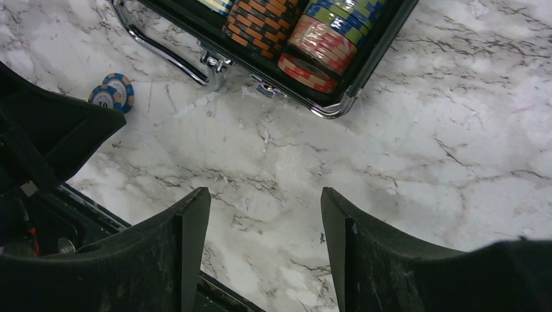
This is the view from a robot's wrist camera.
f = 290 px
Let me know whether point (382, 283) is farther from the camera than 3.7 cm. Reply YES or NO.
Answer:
YES.
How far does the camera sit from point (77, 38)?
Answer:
28.2 cm.
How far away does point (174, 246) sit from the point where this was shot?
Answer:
9.6 cm.
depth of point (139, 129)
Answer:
27.4 cm.
